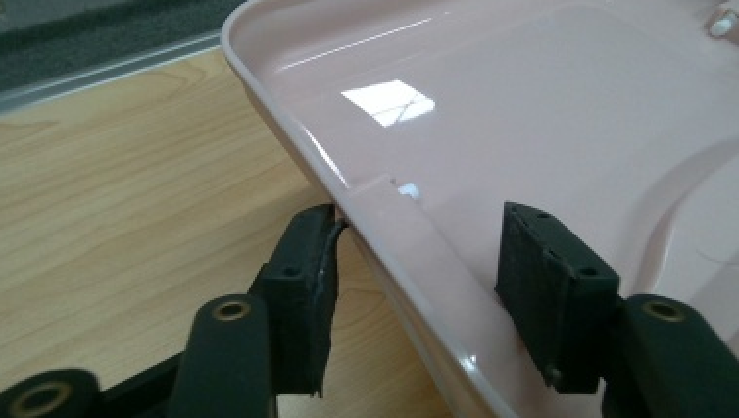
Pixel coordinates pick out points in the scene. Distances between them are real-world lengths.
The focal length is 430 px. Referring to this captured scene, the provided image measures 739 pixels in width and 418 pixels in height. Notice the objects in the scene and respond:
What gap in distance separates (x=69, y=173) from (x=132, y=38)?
1.051 meters

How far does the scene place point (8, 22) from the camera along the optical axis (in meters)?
1.055

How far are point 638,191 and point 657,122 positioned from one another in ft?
0.130

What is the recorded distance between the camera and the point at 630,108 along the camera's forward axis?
0.553ft

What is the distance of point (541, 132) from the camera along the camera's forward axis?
16.3 centimetres

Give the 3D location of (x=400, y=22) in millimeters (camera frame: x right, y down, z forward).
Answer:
(14, -83, 190)

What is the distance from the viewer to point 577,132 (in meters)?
0.164

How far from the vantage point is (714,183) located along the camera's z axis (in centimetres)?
14.1

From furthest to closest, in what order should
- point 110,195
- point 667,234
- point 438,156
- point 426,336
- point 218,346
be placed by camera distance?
point 110,195 > point 438,156 > point 667,234 > point 426,336 > point 218,346

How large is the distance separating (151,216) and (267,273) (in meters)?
0.162

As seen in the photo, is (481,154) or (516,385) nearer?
(516,385)

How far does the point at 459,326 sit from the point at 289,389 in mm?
37

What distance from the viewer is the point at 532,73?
0.179 meters

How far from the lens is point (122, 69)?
3.358ft

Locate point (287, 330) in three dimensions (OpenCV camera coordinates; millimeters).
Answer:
(-14, 21, 72)

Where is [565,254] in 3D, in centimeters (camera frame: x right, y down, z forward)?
(3.5, 0.8, 7.5)

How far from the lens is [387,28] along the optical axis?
7.41 inches

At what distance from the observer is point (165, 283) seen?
19.3cm

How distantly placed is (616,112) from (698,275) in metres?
0.077

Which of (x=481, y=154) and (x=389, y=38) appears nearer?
(x=481, y=154)

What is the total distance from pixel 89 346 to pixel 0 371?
32 mm

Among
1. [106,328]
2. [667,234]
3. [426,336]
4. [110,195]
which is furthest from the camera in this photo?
[110,195]

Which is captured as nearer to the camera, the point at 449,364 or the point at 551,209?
the point at 449,364
